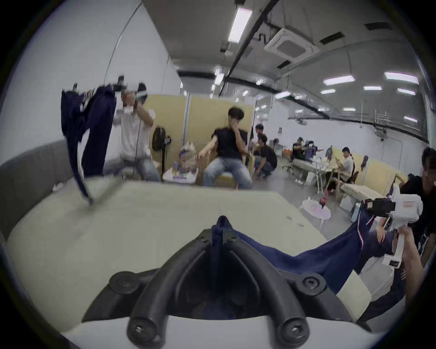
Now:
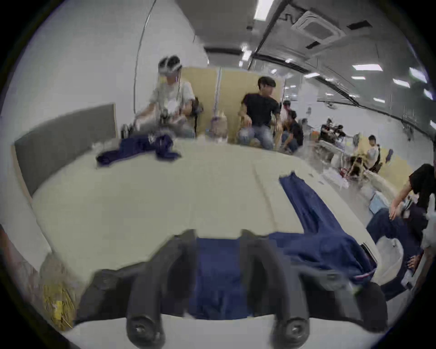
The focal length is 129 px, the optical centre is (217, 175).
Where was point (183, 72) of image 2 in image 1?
[148, 101]
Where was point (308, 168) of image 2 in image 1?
[286, 207]
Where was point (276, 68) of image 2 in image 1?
[247, 90]
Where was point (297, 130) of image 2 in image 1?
[269, 153]
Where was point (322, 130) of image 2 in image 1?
[294, 148]
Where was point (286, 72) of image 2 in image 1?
[257, 93]
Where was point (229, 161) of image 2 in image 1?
[195, 216]
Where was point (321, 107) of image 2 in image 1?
[292, 126]
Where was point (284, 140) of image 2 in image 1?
[257, 166]
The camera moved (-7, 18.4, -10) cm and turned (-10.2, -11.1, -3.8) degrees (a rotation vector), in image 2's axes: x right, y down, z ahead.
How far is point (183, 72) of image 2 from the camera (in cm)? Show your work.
In image 1: (148, 101)
Lens distortion: too large to triangulate
Depth by eye ~ 157.8 cm
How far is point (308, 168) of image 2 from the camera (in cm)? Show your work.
In image 1: (286, 207)
Lens distortion: too large to triangulate
Depth by eye ~ 92.1 cm
